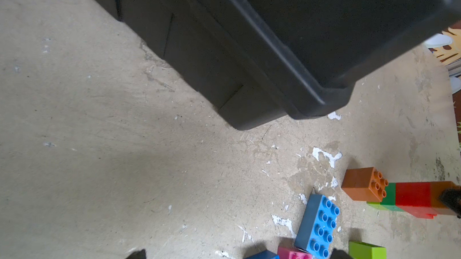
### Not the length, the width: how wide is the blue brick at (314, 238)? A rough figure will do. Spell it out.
Four centimetres

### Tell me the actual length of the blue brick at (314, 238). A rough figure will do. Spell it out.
Six centimetres

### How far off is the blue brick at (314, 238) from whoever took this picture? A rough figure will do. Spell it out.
Twenty-one centimetres

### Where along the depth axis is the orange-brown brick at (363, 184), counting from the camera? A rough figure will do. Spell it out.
Twenty-five centimetres

